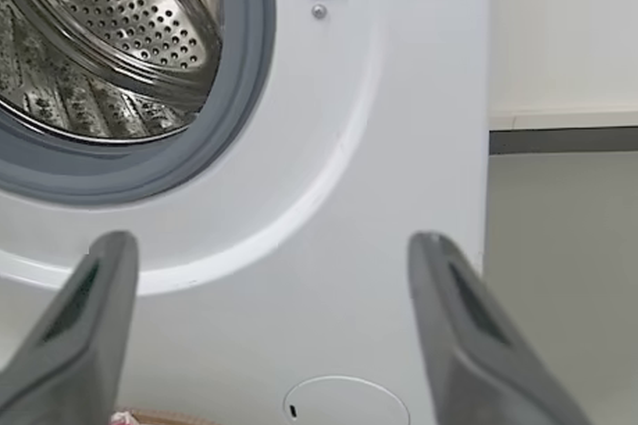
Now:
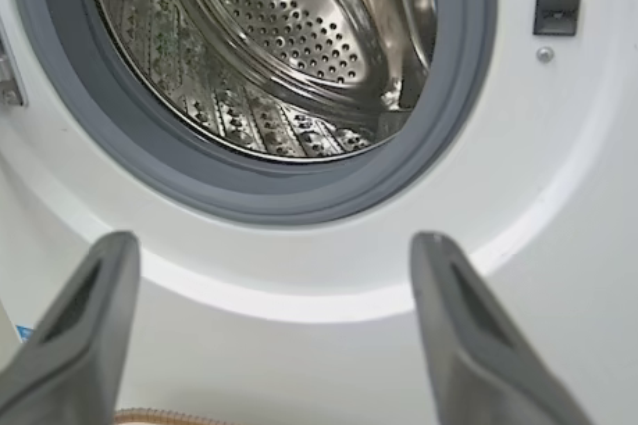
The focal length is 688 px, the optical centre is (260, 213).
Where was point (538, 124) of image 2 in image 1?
[326, 77]
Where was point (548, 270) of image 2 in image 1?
[347, 219]
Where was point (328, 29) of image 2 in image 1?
[165, 17]
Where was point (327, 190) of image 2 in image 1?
[155, 163]
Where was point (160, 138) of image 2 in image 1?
out of view
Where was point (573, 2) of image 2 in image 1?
out of view
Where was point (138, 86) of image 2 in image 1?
out of view
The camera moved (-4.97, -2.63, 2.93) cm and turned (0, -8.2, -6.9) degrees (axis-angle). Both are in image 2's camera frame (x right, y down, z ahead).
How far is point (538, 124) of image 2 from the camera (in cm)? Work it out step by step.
Match in image 1: (326, 77)
Lens distortion: small
Without the rotation = (326, 77) rotated by (0, 8.2, 6.9) degrees = (444, 89)
Shift in x = 444 − 538 = -94 px
Pixels from centre = 444 − 260 = 184 px
Depth = (focal length × move right − pixels from centre × move ahead) / shift = (688 × (-4.97) − 184 × 2.93) / (-94) = (-3419.36 − 539.12) / (-94) = -3958.48 / (-94) = 42.1 cm
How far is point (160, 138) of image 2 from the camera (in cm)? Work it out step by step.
Match in image 1: out of view, so can't triangulate
Estimated depth ≈ 57.7 cm
